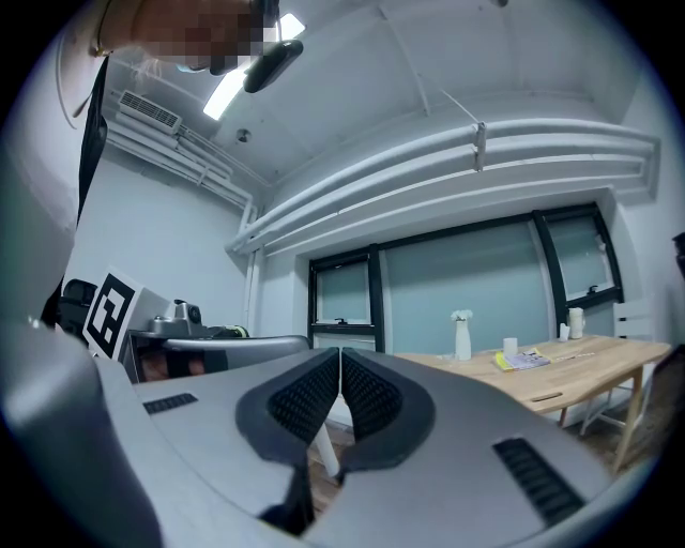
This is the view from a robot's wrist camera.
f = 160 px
Q1. Quick one: the white vase seen at 460,334 or pixel 426,297, which is farther out from the camera? If it isn't there, say None.
A1. pixel 426,297

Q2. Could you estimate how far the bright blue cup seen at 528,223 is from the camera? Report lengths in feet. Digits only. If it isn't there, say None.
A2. None

